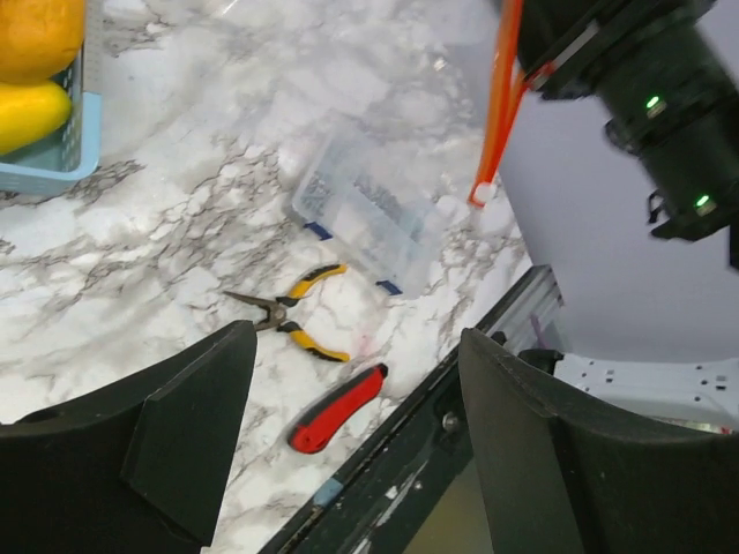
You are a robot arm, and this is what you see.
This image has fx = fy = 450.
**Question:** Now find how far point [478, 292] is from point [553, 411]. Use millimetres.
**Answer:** About 658 mm, straight-line.

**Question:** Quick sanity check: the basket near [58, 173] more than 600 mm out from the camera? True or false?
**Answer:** False

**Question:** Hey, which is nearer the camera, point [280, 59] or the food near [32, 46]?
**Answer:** The food near [32, 46] is in front.

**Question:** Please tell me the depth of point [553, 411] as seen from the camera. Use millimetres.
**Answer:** Maybe 80 mm.

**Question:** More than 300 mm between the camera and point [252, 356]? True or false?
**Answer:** False

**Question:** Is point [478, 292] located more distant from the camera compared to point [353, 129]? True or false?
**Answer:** True

